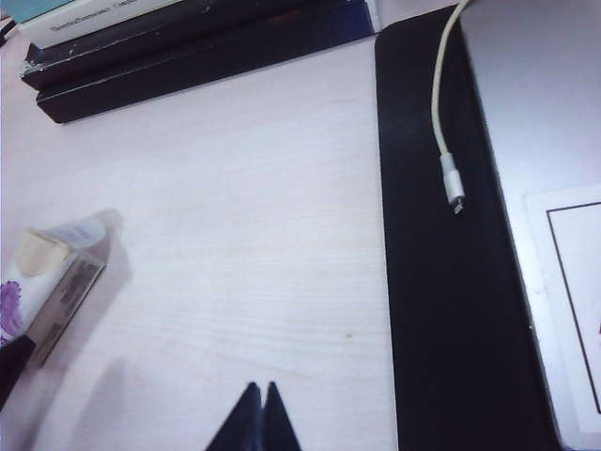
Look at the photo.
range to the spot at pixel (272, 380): 0.22 metres
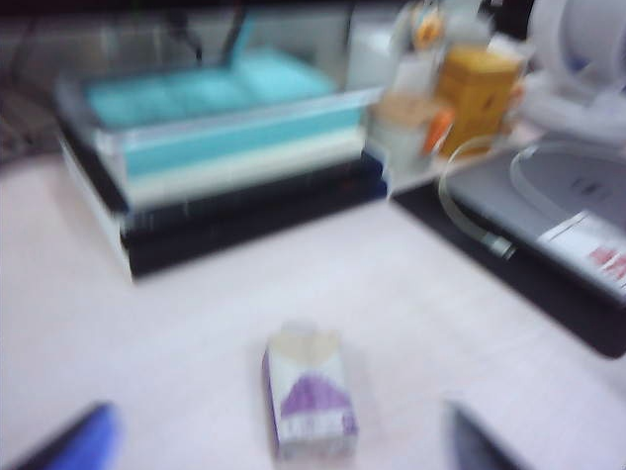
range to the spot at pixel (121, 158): 0.36 metres
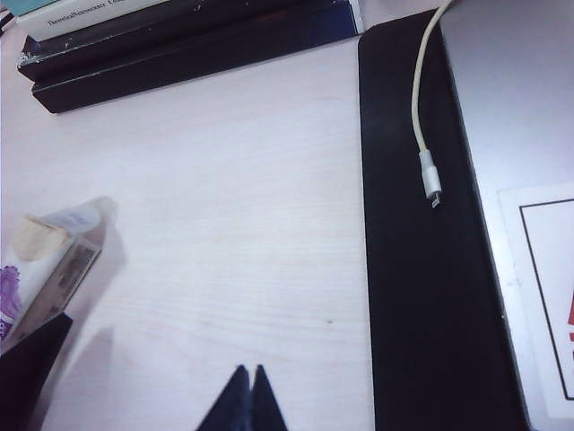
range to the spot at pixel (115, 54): 0.34 metres
